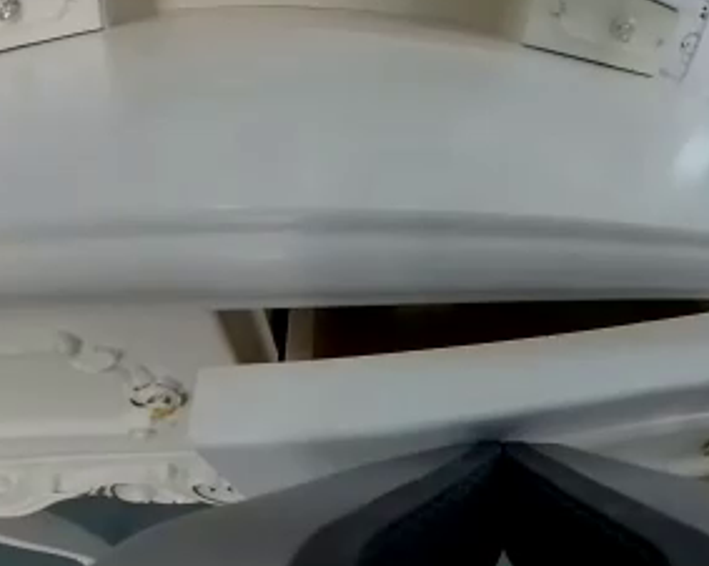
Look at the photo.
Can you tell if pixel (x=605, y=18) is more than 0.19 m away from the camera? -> yes
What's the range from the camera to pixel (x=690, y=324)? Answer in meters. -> 0.099 m
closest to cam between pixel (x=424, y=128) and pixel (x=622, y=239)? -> pixel (x=622, y=239)
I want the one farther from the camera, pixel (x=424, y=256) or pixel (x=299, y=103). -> pixel (x=299, y=103)
